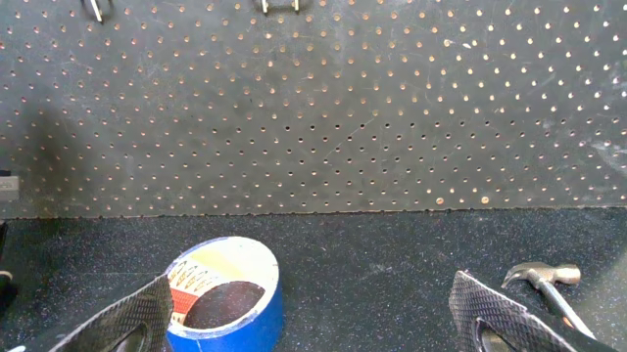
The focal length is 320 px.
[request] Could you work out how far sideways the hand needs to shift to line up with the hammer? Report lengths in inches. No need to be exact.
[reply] Right: 7 inches
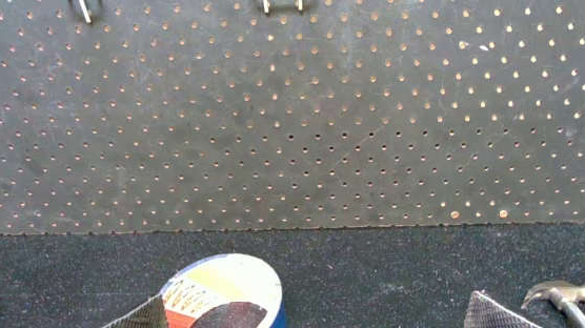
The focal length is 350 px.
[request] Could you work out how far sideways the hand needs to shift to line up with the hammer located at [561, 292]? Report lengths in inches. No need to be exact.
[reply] Right: 7 inches
